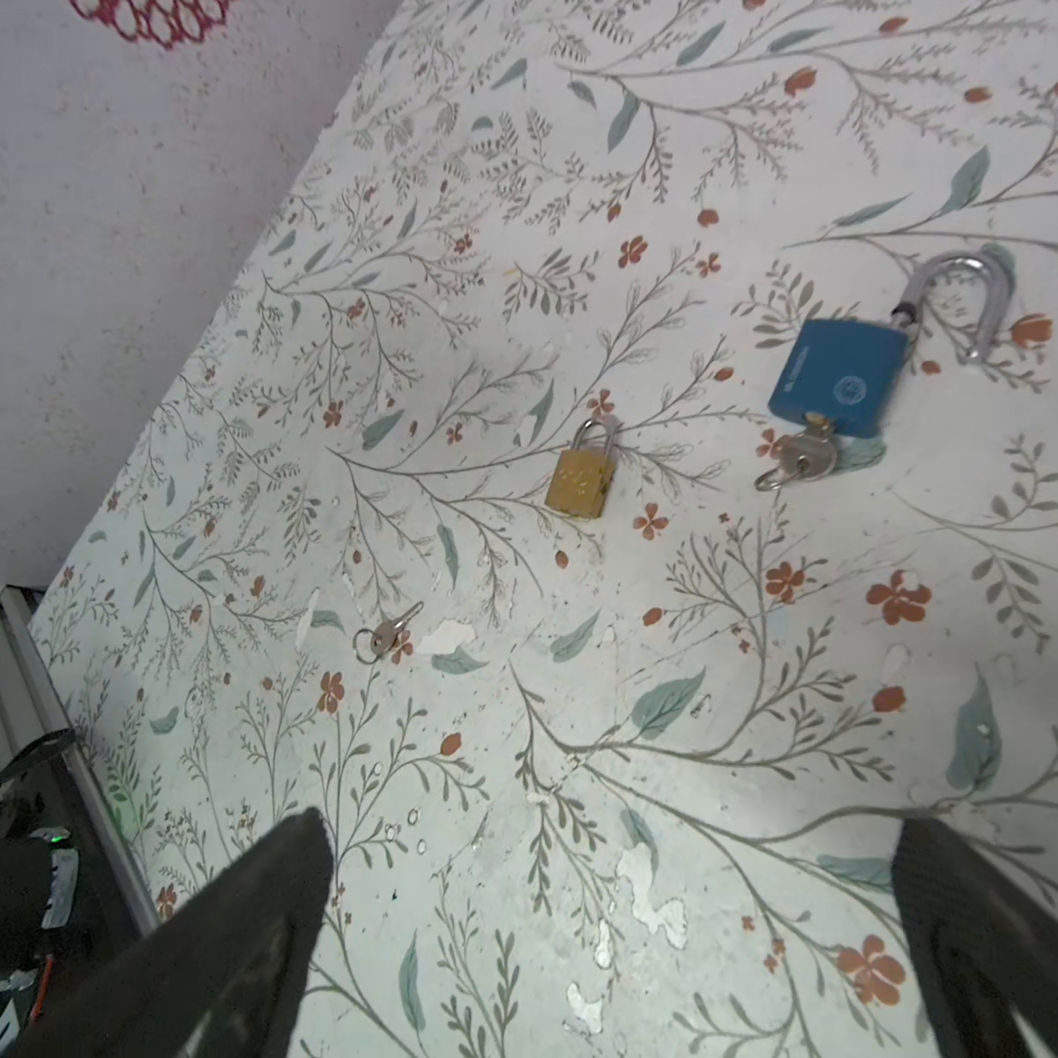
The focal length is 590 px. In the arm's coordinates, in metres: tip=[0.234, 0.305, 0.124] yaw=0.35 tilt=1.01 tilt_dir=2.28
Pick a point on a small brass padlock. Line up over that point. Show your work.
Small brass padlock: at (582, 475)
Going straight down, the gripper lands at: (781, 835)
Gap right in the picture ≈ -0.064 m
Gap up in the picture ≈ 0.125 m
Picture right, in the arm's axes = (cos(yaw), sin(yaw)) = (cos(0.35), sin(0.35)) = (0.939, 0.343)
Picture up, in the arm's axes = (-sin(yaw), cos(yaw)) = (-0.343, 0.939)
Move = gap right × picture right + gap up × picture up = -0.064 × (0.939, 0.343) + 0.125 × (-0.343, 0.939) = (-0.103, 0.095) m
Target = tip + move = (0.234, 0.305) + (-0.103, 0.095) = (0.131, 0.400) m
Length of the move = √((-0.103)² + 0.095²) = 0.140 m
Already lined up (within 0.02 m)? 0.140 ≥ 0.02, so no
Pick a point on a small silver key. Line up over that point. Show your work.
Small silver key: at (806, 453)
Going straight down, the gripper lands at: (781, 835)
Gap right in the picture ≈ 0.025 m
Gap up in the picture ≈ 0.113 m
Picture right, in the arm's axes = (cos(yaw), sin(yaw)) = (cos(0.35), sin(0.35)) = (0.939, 0.343)
Picture up, in the arm's axes = (-sin(yaw), cos(yaw)) = (-0.343, 0.939)
Move = gap right × picture right + gap up × picture up = 0.025 × (0.939, 0.343) + 0.113 × (-0.343, 0.939) = (-0.015, 0.115) m
Target = tip + move = (0.234, 0.305) + (-0.015, 0.115) = (0.219, 0.420) m
Length of the move = √((-0.015)² + 0.115²) = 0.116 m
Already lined up (within 0.02 m)? 0.116 ≥ 0.02, so no
